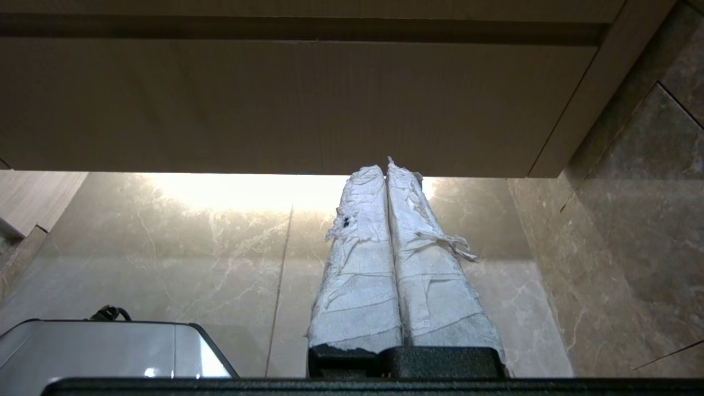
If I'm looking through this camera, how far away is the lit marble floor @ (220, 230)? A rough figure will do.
87 cm

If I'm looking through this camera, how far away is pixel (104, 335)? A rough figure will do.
47 cm

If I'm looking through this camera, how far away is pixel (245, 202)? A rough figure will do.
93 cm

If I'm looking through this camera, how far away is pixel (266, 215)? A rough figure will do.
91 cm

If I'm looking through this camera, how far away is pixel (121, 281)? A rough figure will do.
79 cm

